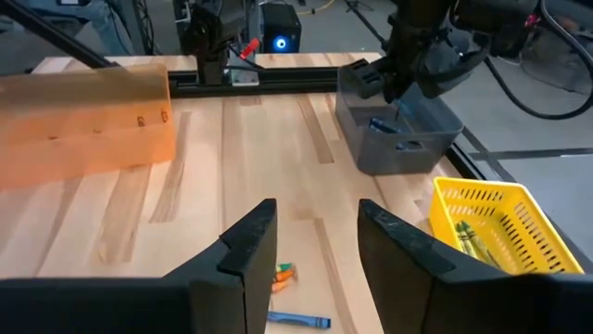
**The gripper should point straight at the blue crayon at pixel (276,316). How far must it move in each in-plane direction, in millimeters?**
left: 28 millimeters, down: 180 millimeters

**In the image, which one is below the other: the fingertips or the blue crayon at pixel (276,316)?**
the blue crayon at pixel (276,316)

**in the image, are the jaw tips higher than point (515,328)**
yes

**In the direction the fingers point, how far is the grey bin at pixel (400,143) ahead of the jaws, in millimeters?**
290 millimeters

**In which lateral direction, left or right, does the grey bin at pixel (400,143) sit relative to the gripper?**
right

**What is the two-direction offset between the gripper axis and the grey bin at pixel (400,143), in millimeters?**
right: 130 millimeters, down: 58 millimeters

